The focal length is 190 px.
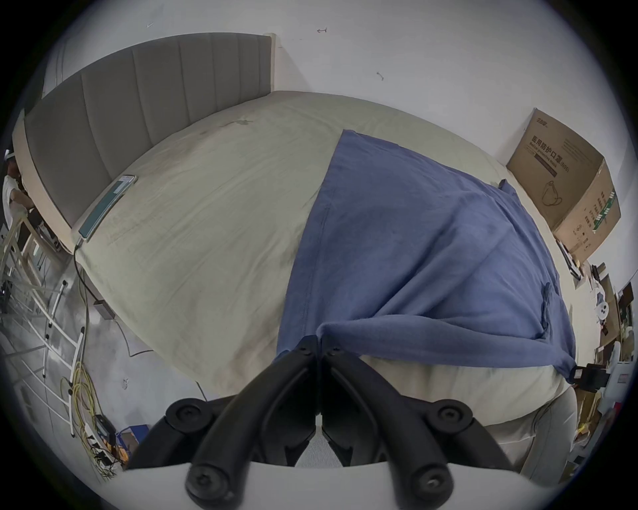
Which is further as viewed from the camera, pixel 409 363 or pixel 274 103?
pixel 274 103

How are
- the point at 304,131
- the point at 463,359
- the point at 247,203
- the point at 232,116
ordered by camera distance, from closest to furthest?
1. the point at 463,359
2. the point at 247,203
3. the point at 304,131
4. the point at 232,116

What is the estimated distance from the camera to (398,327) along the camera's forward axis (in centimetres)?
11.6

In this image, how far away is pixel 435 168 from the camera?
1.099 feet

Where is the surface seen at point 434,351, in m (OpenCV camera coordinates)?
(0.084, 0.070, 0.110)

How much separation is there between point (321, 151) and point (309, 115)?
26.0 centimetres

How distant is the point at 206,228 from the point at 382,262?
0.19m

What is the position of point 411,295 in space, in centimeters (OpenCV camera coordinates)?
(7.7, 3.3, 14.3)

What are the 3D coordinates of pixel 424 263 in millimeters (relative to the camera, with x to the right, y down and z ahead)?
(109, 8, 176)

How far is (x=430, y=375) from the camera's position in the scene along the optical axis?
12.0 cm

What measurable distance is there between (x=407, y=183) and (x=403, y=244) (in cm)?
14.3

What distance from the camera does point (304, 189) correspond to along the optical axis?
0.23 m

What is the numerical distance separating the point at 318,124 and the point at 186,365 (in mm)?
517

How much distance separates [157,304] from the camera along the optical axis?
131mm

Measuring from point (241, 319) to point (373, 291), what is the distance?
0.365ft

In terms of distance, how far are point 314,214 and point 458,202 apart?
242 millimetres

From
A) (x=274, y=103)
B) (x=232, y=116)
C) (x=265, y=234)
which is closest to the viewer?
(x=265, y=234)

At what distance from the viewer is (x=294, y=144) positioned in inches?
12.31

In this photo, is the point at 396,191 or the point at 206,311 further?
the point at 396,191

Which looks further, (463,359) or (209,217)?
(209,217)

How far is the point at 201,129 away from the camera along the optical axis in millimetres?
376

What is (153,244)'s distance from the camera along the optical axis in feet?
0.55

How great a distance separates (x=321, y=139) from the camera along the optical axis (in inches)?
13.38
